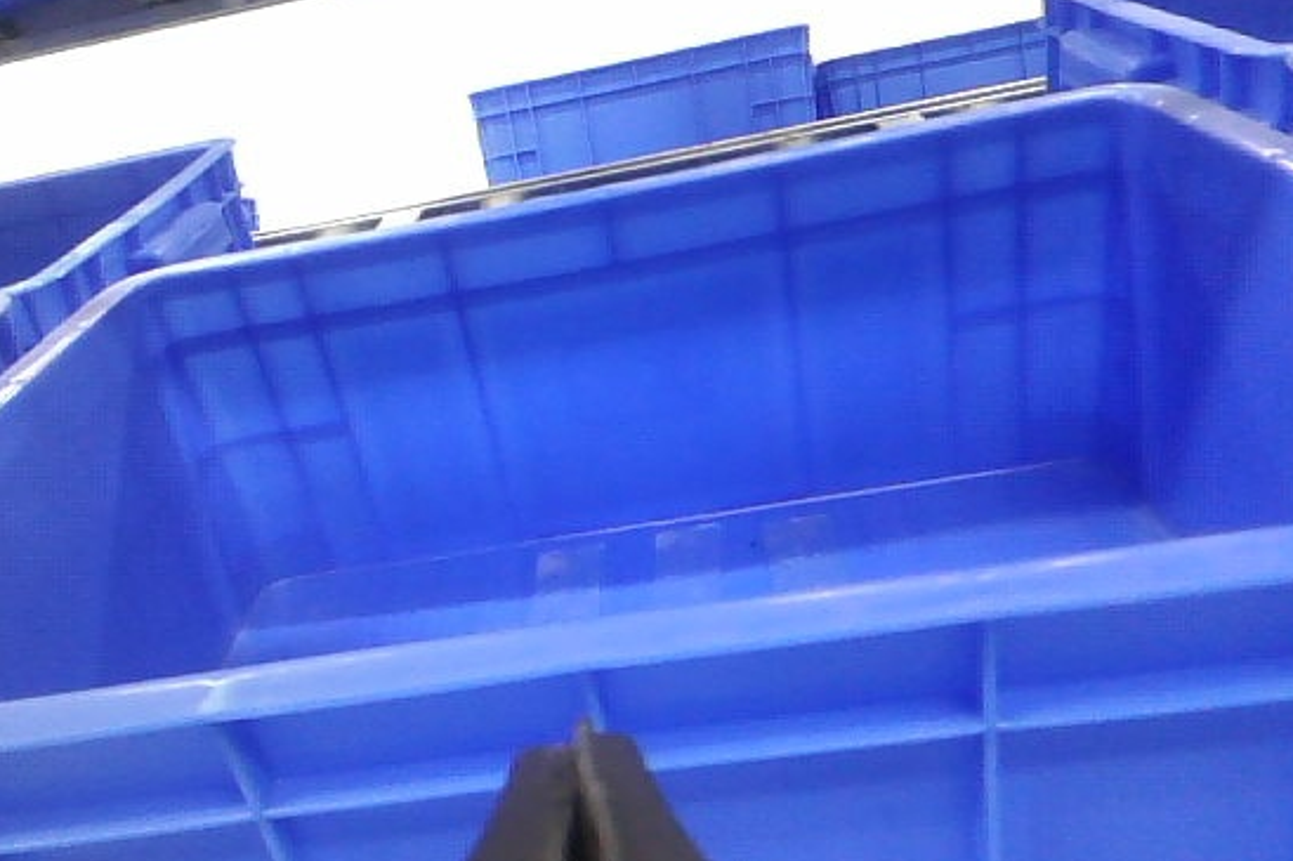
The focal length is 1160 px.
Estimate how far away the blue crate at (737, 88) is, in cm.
144.4
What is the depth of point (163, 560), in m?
0.48
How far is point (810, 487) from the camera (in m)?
0.53
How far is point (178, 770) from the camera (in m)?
0.22
